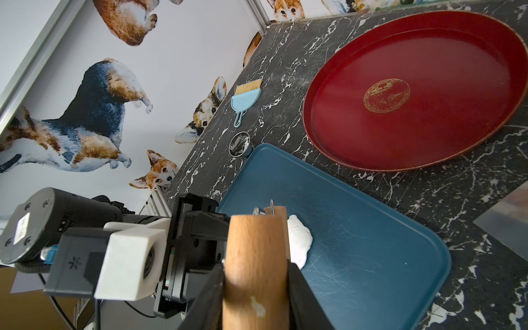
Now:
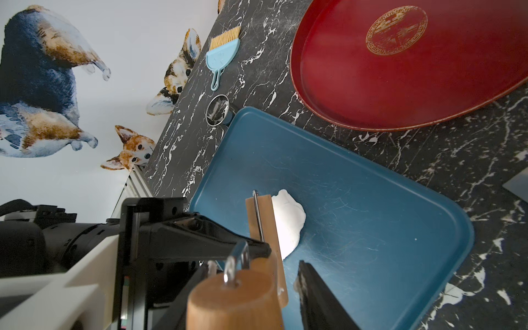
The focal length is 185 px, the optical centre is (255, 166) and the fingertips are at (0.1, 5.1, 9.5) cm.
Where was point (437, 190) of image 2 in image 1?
[422, 223]
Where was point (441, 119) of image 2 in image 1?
[424, 165]
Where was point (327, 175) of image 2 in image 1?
[331, 205]
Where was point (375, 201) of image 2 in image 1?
[371, 229]
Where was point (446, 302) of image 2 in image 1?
[433, 321]
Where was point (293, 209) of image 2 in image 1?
[301, 232]
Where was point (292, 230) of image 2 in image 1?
[300, 250]
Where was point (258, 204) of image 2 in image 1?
[275, 212]
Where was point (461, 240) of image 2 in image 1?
[441, 266]
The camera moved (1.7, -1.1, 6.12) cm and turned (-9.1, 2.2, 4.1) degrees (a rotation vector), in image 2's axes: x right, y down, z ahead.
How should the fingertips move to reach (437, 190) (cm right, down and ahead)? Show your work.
In image 1: (422, 223)
Lens distortion: small
Without the rotation = (422, 223) rotated by (9.1, -2.2, -4.1) degrees = (407, 180)
Disparity in x = 407 - 437 = -30 px
Pixels from centre = 407 - 255 = 152 px
Depth = (focal length * move right - pixels from centre * move ahead) / disparity = (185 * 1.7 - 152 * 6.12) / (-30) = (314.5 - 930.24) / (-30) = -615.74 / (-30) = 20.5 cm
Right of the camera: about 20.2 cm
Down from the camera: about 2.5 cm
From the fingertips = (right, down, depth) - fingertips = (20.2, 2.5, 20.5) - (0.1, 5.1, 9.5) = (20.1, -2.6, 11.0) cm
Between the fingers? no
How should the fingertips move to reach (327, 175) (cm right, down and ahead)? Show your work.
In image 1: (331, 205)
Lens distortion: small
Without the rotation = (331, 205) rotated by (9.1, -2.2, -4.1) degrees = (323, 170)
Disparity in y = 170 - 175 = -5 px, too small to triangulate
Depth: about 27.8 cm
Right of the camera: about 10.7 cm
Down from the camera: about 1.2 cm
From the fingertips = (right, down, depth) - fingertips = (10.7, 1.2, 27.8) - (0.1, 5.1, 9.5) = (10.6, -3.9, 18.3) cm
Between the fingers? no
